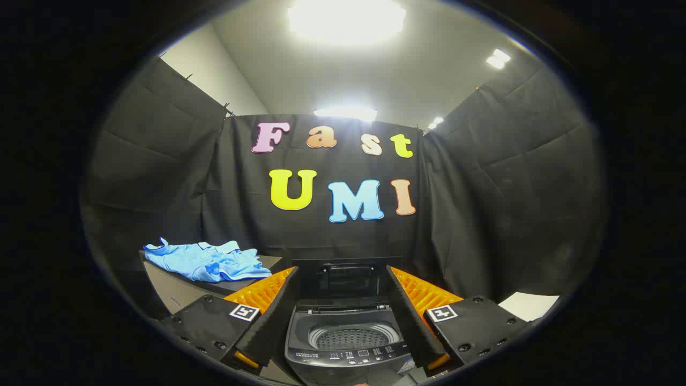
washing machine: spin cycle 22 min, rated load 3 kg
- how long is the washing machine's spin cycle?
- 22 min
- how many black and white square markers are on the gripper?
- There are two markers, one on each side.
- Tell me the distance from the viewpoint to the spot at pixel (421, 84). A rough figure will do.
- About 1944 mm
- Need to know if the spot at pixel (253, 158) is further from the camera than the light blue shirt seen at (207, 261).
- Yep
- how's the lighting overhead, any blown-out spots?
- Bright, with the ceiling lights blown out.
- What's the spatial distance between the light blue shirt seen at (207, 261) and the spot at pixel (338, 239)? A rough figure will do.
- About 888 mm
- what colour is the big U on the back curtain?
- The U is yellow.
